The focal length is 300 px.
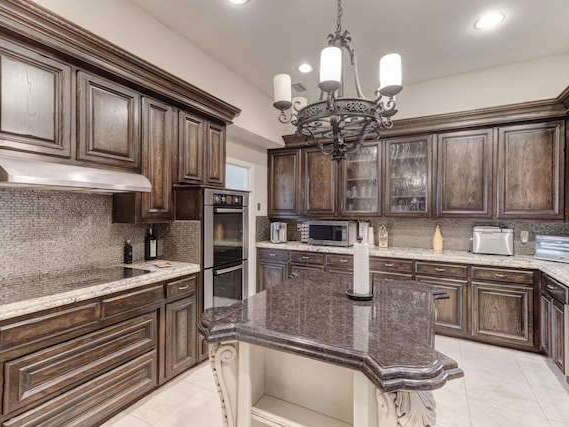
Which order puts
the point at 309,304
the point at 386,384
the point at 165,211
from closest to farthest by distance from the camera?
the point at 386,384 < the point at 309,304 < the point at 165,211

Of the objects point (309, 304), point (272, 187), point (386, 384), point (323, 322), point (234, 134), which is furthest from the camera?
point (272, 187)

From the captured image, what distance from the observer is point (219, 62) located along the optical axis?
3.38 metres

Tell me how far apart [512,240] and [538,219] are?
321mm

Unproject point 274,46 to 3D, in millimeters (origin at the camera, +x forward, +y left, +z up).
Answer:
(3039, 103, 1681)

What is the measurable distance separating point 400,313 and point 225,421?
0.99 m

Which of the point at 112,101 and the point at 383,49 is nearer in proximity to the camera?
the point at 112,101

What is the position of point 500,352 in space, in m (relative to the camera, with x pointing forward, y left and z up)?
(3.07, -2.19, -1.41)

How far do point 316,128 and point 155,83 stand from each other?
4.95 feet

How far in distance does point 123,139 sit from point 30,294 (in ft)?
4.09

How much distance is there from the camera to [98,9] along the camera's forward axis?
2.24 meters

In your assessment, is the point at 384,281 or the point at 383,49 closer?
the point at 384,281

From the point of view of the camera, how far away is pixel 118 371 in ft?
6.84

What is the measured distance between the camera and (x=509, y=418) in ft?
6.92

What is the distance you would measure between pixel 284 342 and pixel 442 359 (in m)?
0.56

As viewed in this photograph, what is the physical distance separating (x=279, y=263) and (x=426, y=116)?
269 centimetres

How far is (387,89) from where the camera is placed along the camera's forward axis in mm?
1602

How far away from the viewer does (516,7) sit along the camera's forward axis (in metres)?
2.43

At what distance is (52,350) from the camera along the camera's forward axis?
5.68 ft

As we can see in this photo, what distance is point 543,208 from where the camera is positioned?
3.16 meters

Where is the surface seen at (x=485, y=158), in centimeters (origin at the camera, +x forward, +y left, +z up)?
(341, -226, 62)

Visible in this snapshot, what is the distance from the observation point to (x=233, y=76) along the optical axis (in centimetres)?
361

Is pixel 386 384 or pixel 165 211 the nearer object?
pixel 386 384
